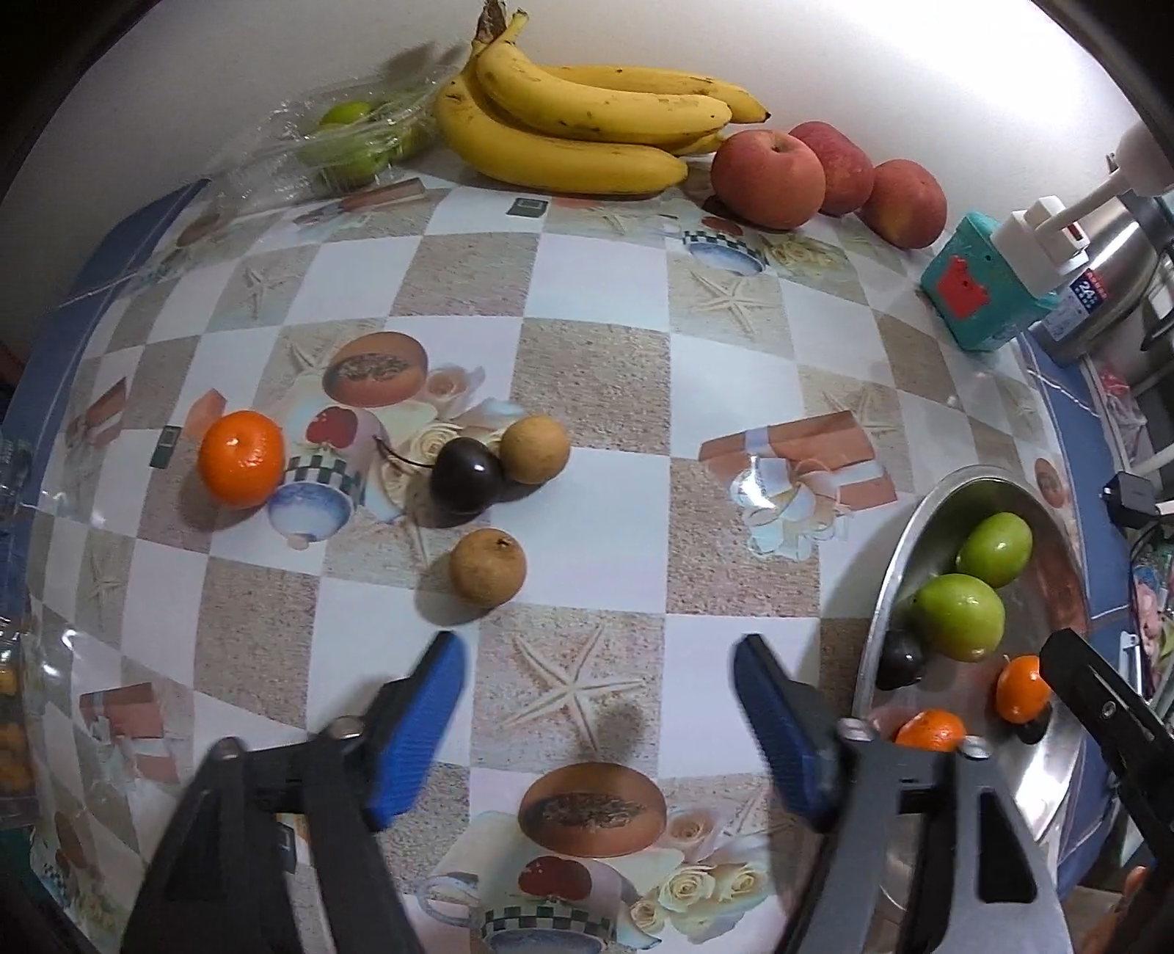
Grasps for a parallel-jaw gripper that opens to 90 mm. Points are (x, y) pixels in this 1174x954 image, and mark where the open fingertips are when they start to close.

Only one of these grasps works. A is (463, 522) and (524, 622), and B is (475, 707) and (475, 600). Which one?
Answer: A

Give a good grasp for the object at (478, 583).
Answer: [[440, 617], [542, 525]]

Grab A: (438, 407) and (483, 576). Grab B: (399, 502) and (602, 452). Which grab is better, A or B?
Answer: B

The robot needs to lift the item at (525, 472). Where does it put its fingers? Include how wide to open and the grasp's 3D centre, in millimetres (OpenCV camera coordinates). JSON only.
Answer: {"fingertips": [[389, 515], [610, 436]], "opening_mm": 89, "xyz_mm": [-35, -16, 163]}

